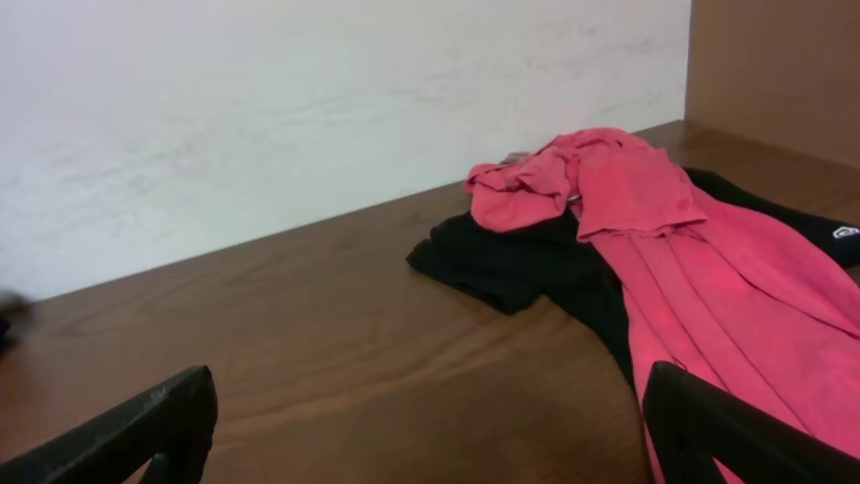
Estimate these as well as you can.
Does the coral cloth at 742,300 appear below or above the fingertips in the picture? Above.
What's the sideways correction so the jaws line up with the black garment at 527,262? Right: 9.1 centimeters.
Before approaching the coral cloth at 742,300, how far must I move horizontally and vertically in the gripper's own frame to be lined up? Right: 22.0 centimeters, then down: 9.3 centimeters.
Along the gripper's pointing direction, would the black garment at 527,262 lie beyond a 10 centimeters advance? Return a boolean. True
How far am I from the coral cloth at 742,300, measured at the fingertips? 30.3 centimeters.
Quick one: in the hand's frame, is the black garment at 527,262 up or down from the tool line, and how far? Down: 11.4 centimeters.
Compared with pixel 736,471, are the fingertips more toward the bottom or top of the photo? Top.
